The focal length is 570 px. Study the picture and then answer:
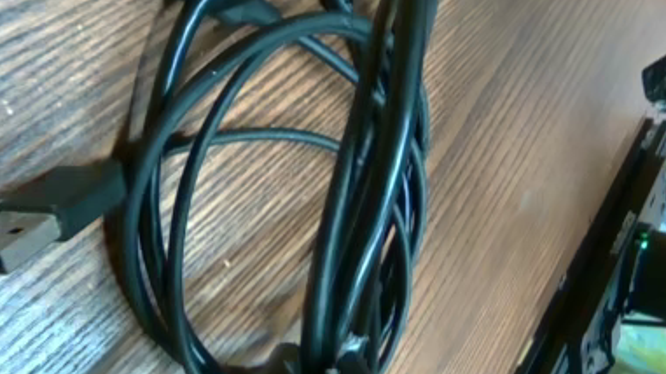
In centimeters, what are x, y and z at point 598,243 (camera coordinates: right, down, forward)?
(19.4, 4.1, 41.7)

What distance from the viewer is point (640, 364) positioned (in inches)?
56.01

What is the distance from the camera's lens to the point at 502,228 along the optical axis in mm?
300

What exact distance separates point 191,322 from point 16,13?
0.280 feet

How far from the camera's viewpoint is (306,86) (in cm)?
16.6

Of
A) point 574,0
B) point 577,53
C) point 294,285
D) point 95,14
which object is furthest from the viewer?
point 577,53

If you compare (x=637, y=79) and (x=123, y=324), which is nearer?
(x=123, y=324)

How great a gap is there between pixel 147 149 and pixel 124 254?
0.079ft

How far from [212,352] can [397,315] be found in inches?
2.44

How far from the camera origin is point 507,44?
263 mm

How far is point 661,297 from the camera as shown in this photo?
15.00 inches

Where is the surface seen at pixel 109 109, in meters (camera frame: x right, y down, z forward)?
(-0.048, -0.017, 0.121)

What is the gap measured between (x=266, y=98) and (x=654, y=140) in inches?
17.48

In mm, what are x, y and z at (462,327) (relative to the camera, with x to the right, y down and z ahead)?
(65, 70, 287)

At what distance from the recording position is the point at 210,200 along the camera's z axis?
0.482 feet

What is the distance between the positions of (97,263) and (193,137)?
0.036m

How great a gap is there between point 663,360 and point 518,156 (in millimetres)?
1371

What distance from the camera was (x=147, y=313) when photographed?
0.133 metres

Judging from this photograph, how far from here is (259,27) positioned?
0.457 feet

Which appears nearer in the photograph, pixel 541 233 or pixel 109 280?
pixel 109 280

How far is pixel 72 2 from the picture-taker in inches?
4.35

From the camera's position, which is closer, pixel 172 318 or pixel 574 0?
pixel 172 318

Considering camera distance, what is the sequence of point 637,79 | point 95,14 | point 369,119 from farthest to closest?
point 637,79, point 95,14, point 369,119
